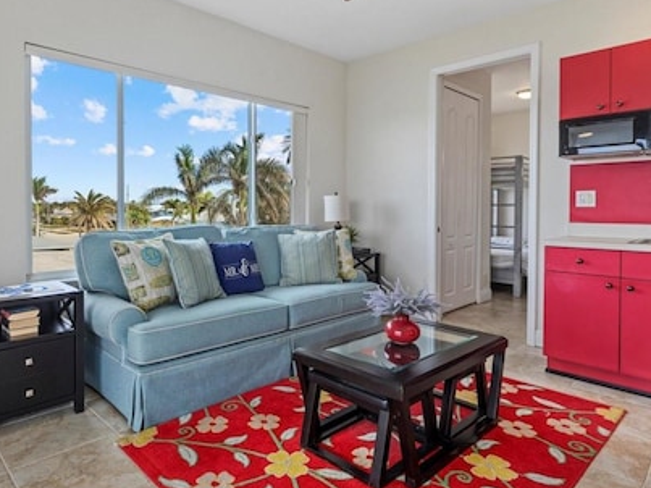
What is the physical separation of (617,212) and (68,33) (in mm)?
4085

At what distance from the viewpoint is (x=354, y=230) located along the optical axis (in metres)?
4.99

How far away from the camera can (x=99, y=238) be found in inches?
106

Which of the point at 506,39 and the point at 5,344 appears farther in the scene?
the point at 506,39

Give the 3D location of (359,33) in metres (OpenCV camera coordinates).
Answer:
(0.30, -2.01, 4.15)

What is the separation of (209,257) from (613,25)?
339 cm

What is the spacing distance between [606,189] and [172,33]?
3531 millimetres

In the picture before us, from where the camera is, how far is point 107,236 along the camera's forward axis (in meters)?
2.74

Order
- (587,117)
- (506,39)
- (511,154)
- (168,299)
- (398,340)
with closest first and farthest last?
(398,340)
(168,299)
(587,117)
(506,39)
(511,154)

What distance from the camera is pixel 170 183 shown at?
140 inches

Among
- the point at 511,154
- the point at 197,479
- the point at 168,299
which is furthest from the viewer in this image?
the point at 511,154

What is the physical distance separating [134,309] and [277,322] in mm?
902

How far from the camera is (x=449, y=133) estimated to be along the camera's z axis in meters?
4.69

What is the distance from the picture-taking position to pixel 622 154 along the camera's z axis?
322 cm

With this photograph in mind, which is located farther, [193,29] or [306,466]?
[193,29]

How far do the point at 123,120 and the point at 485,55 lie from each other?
3.15 meters

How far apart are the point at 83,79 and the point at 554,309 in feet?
11.9

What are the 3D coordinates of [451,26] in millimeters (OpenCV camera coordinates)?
(1128, -1994, 4085)

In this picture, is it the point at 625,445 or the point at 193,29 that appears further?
the point at 193,29

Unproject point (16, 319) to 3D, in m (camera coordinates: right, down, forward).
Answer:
(-1.60, 0.39, 2.14)

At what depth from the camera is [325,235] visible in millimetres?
3765

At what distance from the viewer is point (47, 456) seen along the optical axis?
1955 millimetres

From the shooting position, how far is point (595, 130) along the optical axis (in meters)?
3.21
